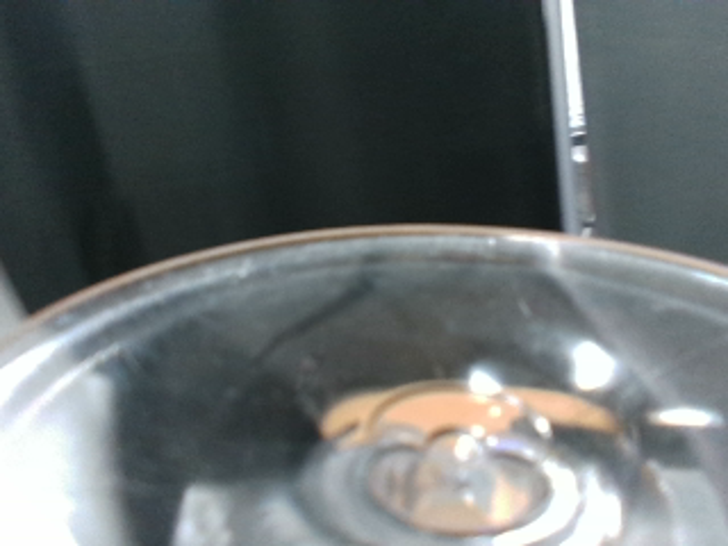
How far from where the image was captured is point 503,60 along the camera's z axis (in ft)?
2.167

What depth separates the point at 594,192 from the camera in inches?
27.04

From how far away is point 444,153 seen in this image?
67.4 centimetres

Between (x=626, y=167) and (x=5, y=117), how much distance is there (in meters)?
0.541

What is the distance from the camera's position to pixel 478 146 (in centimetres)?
67.8

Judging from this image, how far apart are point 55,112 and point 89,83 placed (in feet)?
0.128

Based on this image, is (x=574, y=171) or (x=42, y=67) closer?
(x=42, y=67)

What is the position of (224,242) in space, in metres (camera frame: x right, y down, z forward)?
(-0.143, -0.028, 0.657)

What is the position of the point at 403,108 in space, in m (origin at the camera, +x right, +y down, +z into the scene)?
(0.026, -0.154, 0.655)

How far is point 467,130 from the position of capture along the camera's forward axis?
67.2 cm

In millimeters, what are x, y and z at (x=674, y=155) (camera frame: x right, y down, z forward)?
(240, -93, 564)

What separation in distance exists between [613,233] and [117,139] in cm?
46.9

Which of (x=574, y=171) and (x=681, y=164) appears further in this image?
(x=574, y=171)

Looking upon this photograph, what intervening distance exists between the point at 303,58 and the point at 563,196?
0.290m

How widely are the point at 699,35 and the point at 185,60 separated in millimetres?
412

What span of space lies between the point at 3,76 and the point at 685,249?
0.589m

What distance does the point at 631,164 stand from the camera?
62.0 cm

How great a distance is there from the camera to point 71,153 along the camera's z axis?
612mm

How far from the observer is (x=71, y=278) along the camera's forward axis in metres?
0.641

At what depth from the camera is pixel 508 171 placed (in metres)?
0.691
